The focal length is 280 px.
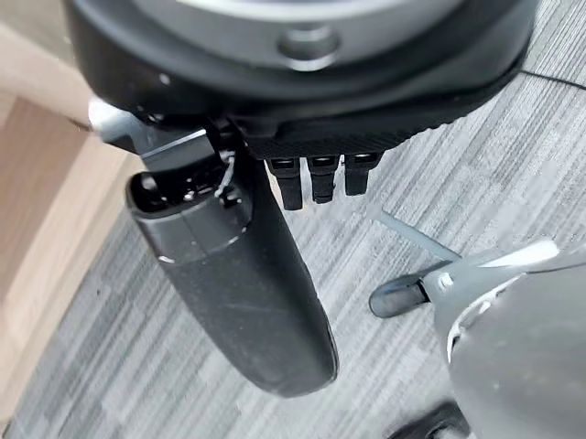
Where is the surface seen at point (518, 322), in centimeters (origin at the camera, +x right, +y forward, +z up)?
(15.6, 19.3, -6.4)

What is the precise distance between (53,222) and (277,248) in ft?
2.469

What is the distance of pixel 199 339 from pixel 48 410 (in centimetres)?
48.6

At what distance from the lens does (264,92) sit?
0.048m

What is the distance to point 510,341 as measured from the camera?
0.620 ft

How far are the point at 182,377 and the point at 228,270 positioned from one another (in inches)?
28.66

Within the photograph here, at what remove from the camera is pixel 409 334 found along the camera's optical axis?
22.36 inches

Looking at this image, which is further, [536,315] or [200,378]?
[200,378]

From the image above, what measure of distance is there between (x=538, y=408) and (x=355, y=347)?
0.465 m

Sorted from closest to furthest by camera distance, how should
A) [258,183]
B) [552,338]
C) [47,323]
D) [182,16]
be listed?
[182,16] < [258,183] < [552,338] < [47,323]

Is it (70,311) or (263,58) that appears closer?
(263,58)

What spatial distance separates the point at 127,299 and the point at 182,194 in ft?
2.441

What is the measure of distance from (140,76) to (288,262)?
0.164 feet

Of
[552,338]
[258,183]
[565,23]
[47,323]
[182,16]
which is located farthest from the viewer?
[47,323]

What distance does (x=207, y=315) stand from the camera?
0.069 m

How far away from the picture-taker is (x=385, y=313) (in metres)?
0.568

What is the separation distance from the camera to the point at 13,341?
0.657 metres

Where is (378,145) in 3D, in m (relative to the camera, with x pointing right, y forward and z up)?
(0.023, 0.072, 0.022)

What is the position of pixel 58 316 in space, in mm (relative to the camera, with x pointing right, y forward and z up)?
(-573, 687, -215)

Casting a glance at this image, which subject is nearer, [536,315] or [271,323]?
[271,323]

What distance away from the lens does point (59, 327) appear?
0.716 m

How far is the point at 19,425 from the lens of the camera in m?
0.718

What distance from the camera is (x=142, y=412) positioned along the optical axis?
2.232 ft
